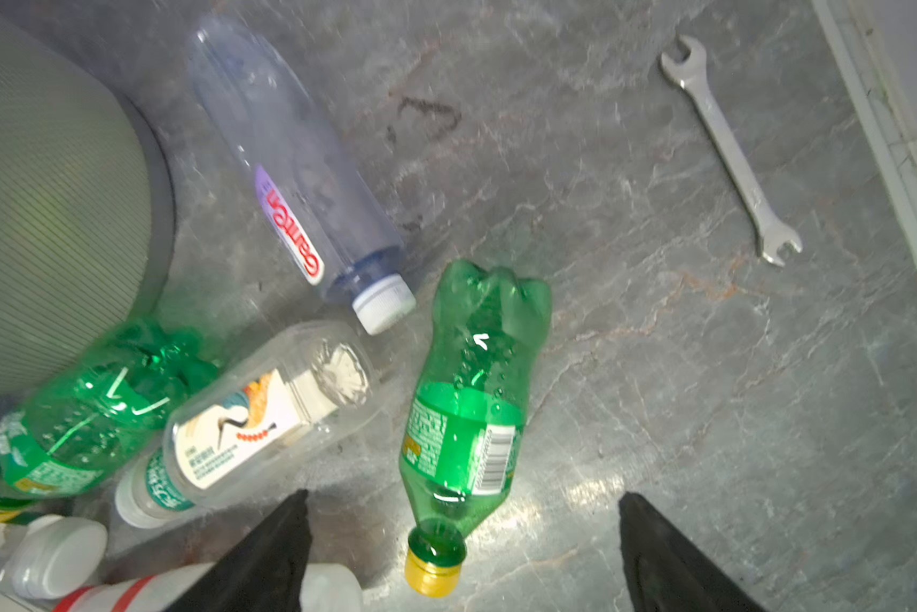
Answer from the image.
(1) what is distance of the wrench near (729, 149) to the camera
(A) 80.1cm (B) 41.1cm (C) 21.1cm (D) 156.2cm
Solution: (C)
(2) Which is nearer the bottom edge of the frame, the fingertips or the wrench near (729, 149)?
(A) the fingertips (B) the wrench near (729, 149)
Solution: (A)
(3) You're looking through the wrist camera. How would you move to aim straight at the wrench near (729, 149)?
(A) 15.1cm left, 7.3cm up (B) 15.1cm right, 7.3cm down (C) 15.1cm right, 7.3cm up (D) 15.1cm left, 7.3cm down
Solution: (C)
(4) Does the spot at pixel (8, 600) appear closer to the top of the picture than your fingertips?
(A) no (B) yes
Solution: (A)
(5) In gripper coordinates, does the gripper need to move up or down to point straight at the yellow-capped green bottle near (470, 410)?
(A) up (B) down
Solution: (B)
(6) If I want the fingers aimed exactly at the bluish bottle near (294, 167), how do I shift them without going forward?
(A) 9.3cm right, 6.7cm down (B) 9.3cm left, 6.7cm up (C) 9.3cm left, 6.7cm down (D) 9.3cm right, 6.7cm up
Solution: (B)
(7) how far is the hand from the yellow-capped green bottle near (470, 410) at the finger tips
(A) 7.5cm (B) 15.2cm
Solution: (A)
